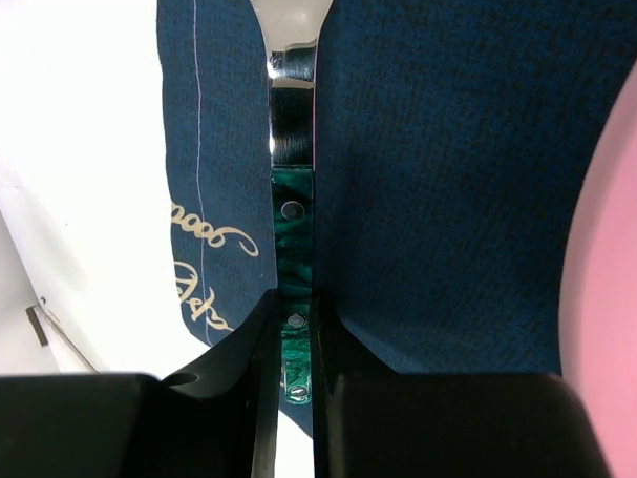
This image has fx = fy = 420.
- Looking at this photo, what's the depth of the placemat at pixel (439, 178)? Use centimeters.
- Depth: 9.9 cm.
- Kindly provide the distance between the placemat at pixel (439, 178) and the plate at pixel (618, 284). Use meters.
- About 0.044 m.
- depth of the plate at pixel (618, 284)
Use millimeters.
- Its depth is about 65 mm.
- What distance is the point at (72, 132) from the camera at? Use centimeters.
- 22.6 cm.
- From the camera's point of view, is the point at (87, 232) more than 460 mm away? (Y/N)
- N
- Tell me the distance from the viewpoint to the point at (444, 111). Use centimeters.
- It's 9.1 cm away.
